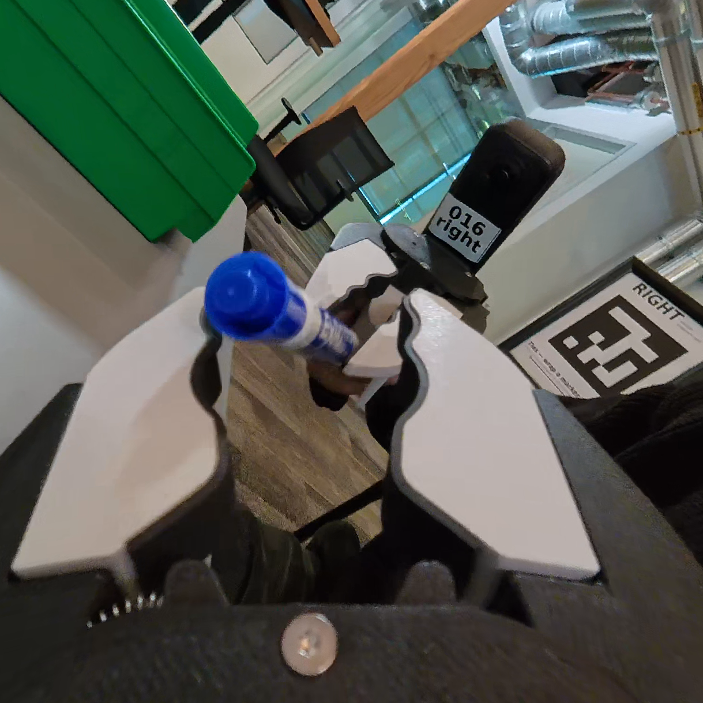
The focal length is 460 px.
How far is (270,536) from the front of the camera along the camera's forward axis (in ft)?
1.235

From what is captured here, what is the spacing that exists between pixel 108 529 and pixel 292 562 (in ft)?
1.104

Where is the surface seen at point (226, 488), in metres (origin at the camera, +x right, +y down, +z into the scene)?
(-0.022, 0.022, 0.077)

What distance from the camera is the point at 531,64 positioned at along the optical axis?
3.694 m

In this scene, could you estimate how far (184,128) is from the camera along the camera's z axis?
28.9 cm

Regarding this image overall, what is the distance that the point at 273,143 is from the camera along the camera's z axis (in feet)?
12.961

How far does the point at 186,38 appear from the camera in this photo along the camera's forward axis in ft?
1.379

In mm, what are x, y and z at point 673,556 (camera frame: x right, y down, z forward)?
(43, 27, 68)

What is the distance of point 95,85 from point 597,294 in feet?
2.943

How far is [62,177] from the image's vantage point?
11.04 inches

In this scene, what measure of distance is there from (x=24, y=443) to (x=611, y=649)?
8.9cm

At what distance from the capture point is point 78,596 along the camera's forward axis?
57 millimetres

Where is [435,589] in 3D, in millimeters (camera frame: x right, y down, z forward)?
(10, 29, 61)

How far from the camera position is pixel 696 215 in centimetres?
298.6

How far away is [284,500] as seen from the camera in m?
1.726
